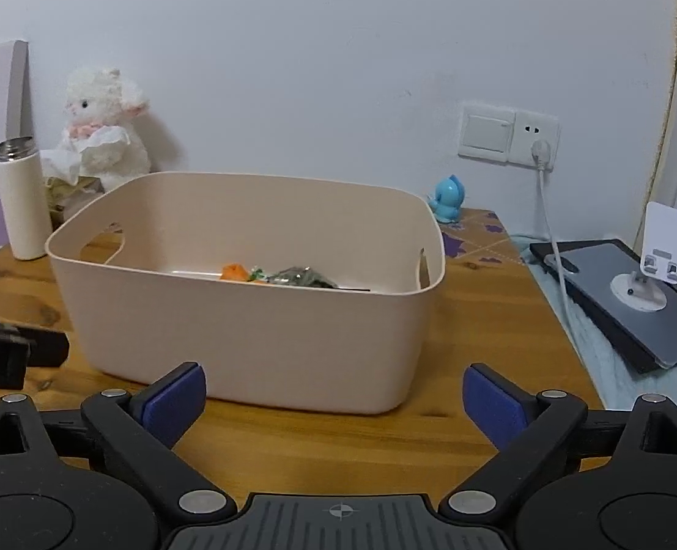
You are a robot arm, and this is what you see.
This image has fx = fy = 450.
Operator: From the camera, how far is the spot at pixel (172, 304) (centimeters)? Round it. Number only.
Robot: 28
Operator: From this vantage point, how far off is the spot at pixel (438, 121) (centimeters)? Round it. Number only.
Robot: 69
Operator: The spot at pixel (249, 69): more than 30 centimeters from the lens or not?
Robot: yes
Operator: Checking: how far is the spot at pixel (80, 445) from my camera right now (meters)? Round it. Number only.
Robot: 0.08
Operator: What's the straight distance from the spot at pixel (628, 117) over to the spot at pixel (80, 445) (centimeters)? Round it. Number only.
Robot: 86
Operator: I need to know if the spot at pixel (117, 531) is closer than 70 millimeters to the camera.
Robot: yes
